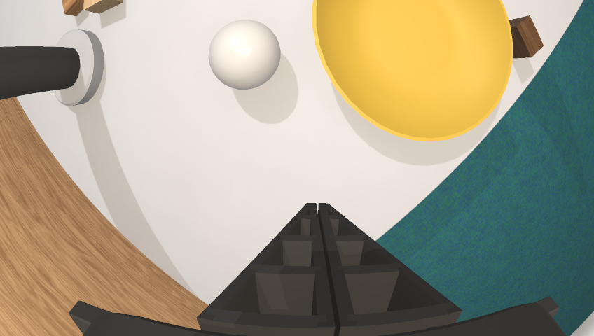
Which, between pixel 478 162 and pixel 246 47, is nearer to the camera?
pixel 246 47

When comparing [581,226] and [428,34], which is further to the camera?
[581,226]

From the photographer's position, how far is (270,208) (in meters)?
0.260

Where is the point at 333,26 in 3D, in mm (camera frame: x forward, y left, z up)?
(188, -29, 114)

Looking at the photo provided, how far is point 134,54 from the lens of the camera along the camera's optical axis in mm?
216

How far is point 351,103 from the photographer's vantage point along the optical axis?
0.190m

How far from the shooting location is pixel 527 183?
38.00 inches

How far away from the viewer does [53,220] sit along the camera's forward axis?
1.034 feet

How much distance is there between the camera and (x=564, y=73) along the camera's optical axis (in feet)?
2.547

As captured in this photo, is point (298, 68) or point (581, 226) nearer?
point (298, 68)

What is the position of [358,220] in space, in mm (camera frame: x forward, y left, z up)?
(260, -63, -54)

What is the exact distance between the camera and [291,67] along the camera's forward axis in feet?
0.715

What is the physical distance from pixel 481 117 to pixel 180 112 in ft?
0.915

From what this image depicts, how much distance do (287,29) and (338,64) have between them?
5.9 cm

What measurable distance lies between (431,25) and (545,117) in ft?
4.228

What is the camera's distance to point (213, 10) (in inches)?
7.99

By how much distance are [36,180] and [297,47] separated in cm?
52.6
